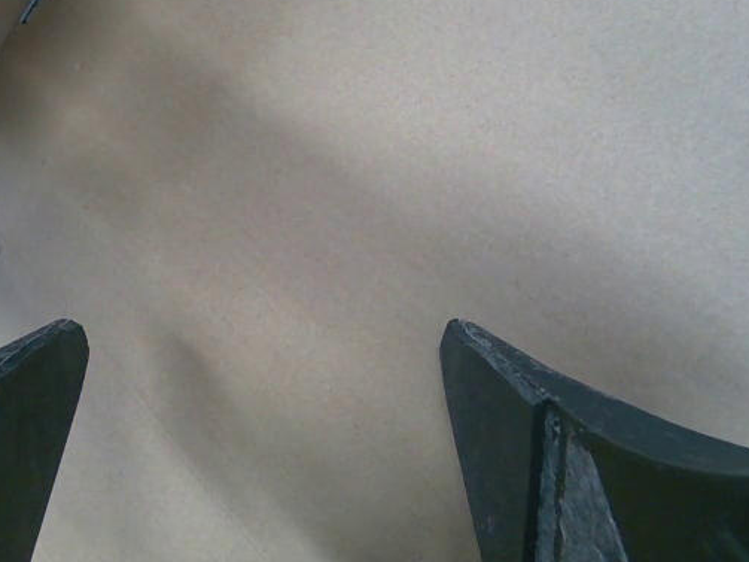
Query: For alignment with the cardboard at <350, 118>, is a left correction of the hand required?
Result: Nope
